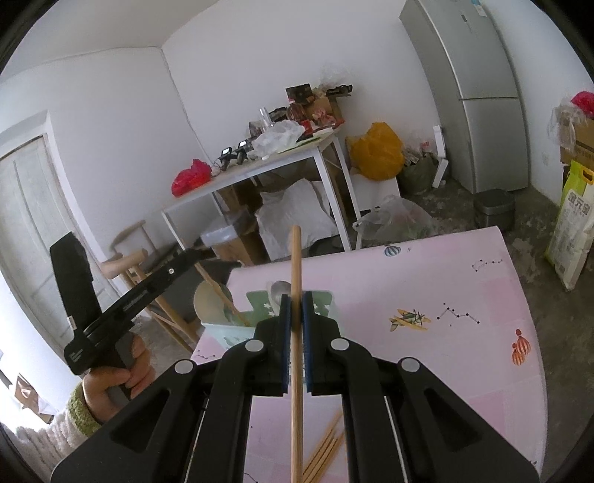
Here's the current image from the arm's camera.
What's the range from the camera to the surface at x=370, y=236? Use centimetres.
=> 129 centimetres
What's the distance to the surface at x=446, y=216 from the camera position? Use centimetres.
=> 130 centimetres
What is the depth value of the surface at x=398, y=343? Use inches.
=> 12 inches
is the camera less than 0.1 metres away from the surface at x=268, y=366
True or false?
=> true
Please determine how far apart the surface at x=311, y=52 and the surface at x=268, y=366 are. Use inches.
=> 89 inches
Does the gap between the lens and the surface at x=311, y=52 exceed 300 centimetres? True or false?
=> false
